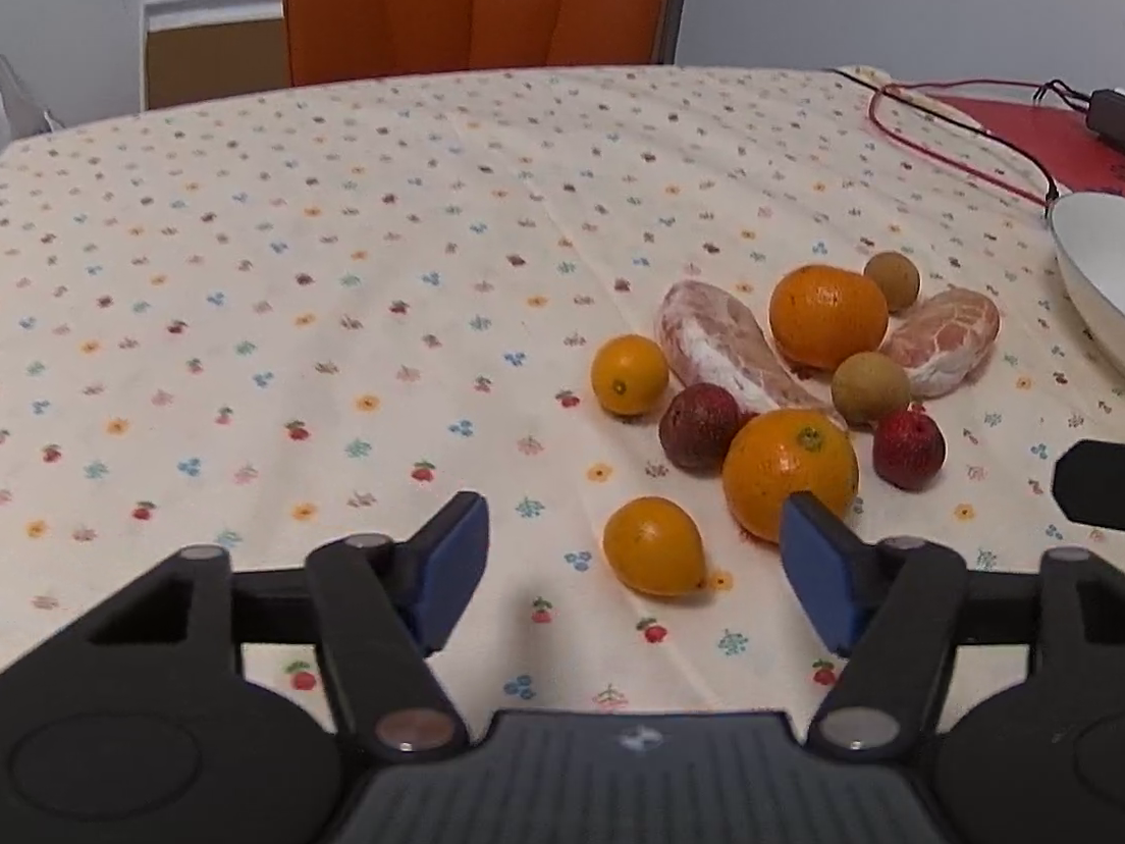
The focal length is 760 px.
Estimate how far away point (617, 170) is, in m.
0.400
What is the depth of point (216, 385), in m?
0.232
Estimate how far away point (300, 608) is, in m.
0.091
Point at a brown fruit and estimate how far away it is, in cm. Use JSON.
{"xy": [701, 421], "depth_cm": 22.5}
